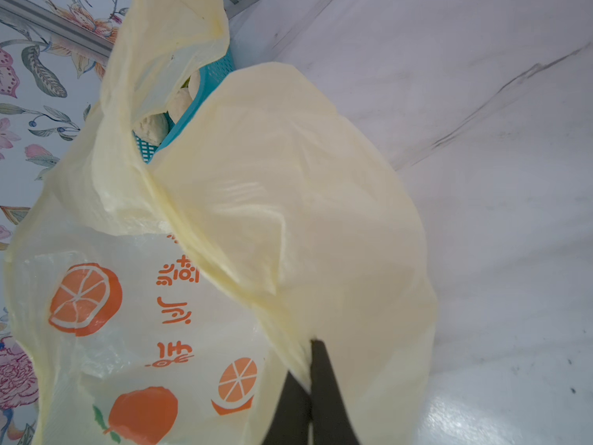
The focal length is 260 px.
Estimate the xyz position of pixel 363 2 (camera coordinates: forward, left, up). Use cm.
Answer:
(29.9, -8.1, 24.5)

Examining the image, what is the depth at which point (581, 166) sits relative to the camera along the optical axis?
18.0 cm

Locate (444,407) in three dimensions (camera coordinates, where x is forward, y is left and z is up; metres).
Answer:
(0.232, -0.130, -0.150)

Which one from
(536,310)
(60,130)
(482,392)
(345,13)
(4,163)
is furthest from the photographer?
(60,130)

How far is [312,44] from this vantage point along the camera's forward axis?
346mm

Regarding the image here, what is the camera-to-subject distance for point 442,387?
0.234 meters

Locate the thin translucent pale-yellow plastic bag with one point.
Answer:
(287, 207)

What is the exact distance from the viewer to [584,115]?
18.0 cm

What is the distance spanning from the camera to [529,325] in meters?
0.197

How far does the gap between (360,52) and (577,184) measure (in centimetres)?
24.0

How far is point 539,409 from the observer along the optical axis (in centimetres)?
19.3

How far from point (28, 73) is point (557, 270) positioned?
968 millimetres

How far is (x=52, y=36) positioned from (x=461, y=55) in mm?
873

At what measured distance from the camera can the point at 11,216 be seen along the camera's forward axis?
61.6cm

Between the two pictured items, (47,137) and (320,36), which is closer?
(320,36)

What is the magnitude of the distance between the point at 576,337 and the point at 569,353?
12 millimetres

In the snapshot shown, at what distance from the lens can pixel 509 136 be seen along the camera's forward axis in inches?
8.18

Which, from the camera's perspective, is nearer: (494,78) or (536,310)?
(536,310)
